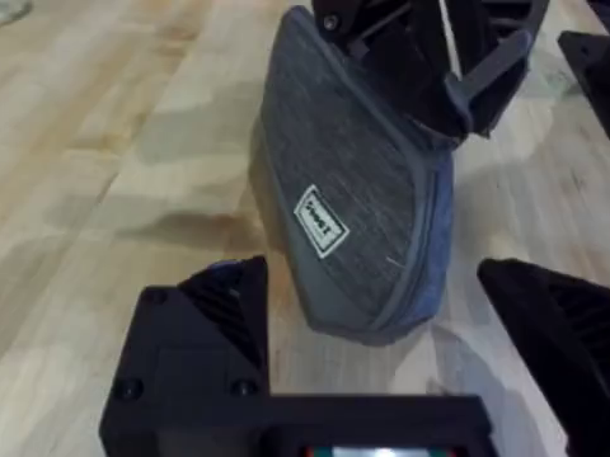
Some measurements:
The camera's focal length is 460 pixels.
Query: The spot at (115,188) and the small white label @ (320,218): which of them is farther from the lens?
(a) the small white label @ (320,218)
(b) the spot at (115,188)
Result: b
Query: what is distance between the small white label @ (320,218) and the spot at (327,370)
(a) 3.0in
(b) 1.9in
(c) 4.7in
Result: a
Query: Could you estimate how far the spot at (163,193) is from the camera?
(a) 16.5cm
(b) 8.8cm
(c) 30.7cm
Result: c
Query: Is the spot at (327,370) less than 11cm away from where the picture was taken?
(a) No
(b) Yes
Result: a
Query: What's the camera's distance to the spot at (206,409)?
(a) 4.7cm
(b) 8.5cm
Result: b
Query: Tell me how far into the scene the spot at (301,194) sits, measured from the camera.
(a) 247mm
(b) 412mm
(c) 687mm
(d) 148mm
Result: a
